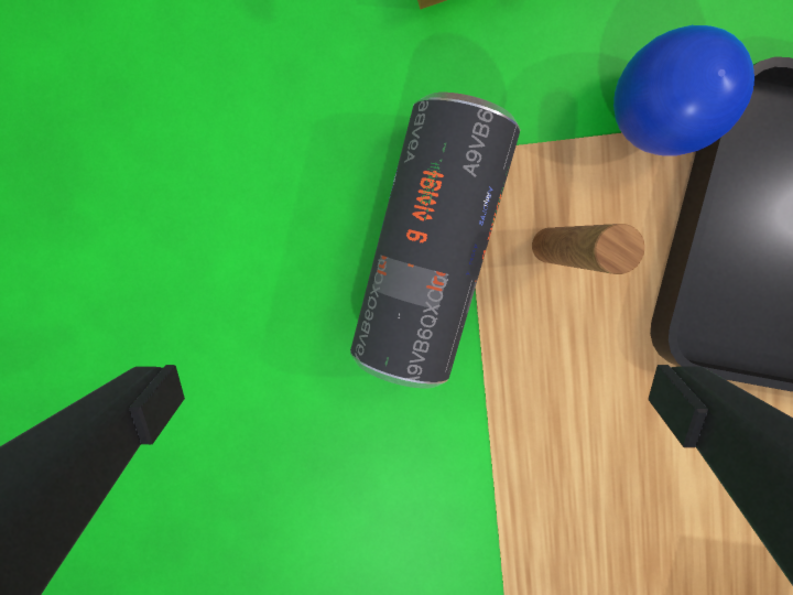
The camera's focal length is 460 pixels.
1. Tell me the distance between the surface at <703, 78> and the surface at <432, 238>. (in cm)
13.1 cm
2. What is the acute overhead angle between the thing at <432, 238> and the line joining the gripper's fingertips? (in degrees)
75°
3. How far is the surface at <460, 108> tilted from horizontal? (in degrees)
13°
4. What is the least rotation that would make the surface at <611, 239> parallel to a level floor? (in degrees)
0°
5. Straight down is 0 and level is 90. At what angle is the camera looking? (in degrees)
8°
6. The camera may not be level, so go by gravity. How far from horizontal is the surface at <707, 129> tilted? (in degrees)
49°
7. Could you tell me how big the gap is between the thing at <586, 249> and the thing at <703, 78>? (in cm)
5.0 cm
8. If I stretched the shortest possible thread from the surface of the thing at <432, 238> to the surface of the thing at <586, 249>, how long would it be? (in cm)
2.9 cm
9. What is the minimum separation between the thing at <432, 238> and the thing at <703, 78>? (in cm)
5.0 cm
